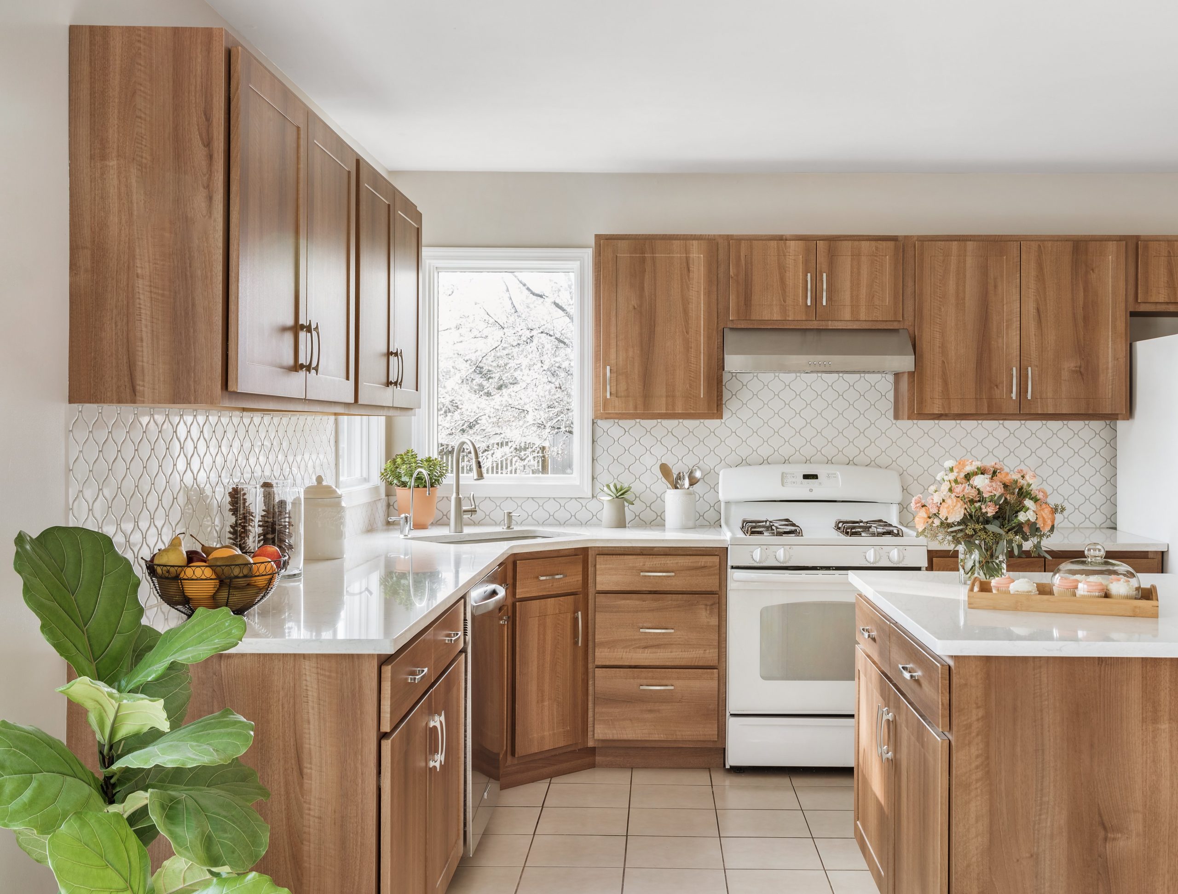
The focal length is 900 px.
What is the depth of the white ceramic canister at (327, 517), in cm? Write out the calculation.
Edge pixels: (320, 475), (320, 560)
Actual span ≈ 28.6 cm
Apparent span = 560 - 475 = 85 px
Depth = focal length · actual span / apparent span = 900 · 28.6 / 85 = 302.8 cm
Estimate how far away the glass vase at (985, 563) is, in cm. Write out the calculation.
Edge pixels: (958, 560), (1006, 560)
Actual span ≈ 13.5 cm
Apparent span = 1006 - 958 = 48 px
Depth = focal length · actual span / apparent span = 900 · 13.5 / 48 = 253.1 cm
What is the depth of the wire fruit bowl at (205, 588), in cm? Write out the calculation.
Edge pixels: (140, 561), (284, 560)
Actual span ≈ 31.8 cm
Apparent span = √((284 - 140)² + (561 - 560)²) = 144 px
Depth = focal length · actual span / apparent span = 900 · 31.8 / 144 = 198.8 cm
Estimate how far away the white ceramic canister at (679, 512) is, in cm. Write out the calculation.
Edge pixels: (679, 489), (679, 529)
Actual span ≈ 18.4 cm
Apparent span = 529 - 489 = 40 px
Depth = focal length · actual span / apparent span = 900 · 18.4 / 40 = 414.0 cm
